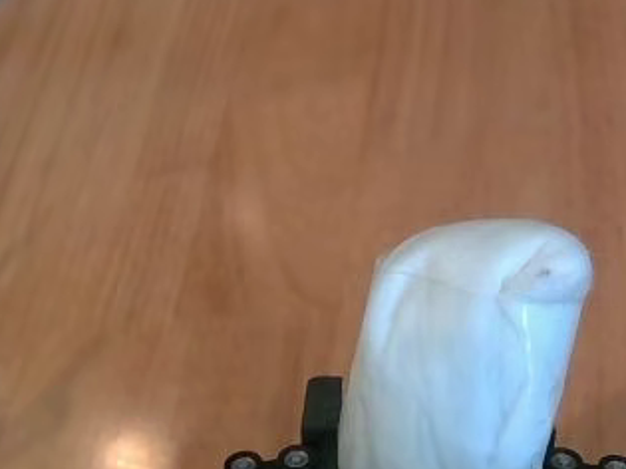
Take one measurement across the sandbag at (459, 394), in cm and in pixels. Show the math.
Actual span ~ 3.8 cm
Edge pixels: (350, 369), (557, 417)
Span in pixels = sqrt((557 - 350)**2 + (417 - 369)**2) = 212 px
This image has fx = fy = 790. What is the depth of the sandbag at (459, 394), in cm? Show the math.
Distance = focal length * actual span / span in pixels = 790 * 3.8 / 212 = 14.2 cm
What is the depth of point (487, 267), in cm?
13.2
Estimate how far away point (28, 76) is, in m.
0.456
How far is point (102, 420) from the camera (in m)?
0.302
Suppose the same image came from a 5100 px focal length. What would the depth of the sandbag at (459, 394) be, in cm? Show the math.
Distance = focal length * actual span / span in pixels = 5100 * 3.8 / 212 = 91.4 cm
